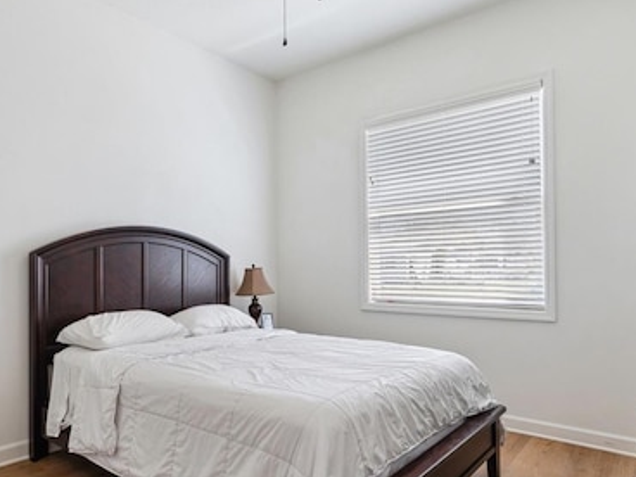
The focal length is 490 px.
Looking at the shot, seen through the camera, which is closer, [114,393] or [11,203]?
[114,393]

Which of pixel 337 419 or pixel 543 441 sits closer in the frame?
pixel 337 419

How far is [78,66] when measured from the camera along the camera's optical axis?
3.01m

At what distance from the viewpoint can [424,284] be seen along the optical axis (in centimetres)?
379

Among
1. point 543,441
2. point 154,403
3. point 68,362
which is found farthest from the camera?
point 543,441

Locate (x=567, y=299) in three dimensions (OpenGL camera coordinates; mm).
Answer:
(1504, -390, -3251)

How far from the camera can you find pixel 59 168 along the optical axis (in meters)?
2.85

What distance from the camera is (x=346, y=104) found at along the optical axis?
4.24m

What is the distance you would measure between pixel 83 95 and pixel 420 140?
242cm

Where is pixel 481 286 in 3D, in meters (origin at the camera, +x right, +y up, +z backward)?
(1.09, -0.34, -3.55)

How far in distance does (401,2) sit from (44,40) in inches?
91.1

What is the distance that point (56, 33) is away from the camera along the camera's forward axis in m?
2.89

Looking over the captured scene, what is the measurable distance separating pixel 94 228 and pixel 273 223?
6.20ft

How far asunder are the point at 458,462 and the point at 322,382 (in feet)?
2.54

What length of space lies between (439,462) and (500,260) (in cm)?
185

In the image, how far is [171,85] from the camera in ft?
12.0

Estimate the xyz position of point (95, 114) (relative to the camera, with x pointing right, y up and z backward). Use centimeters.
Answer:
(-148, 82, -309)

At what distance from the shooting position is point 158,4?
324 cm

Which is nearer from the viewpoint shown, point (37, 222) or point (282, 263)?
point (37, 222)

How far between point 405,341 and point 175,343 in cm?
187

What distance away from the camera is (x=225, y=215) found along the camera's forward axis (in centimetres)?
407

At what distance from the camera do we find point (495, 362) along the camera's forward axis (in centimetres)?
346

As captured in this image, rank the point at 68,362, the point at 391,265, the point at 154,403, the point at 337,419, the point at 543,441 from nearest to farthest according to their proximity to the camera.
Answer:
the point at 337,419, the point at 154,403, the point at 68,362, the point at 543,441, the point at 391,265
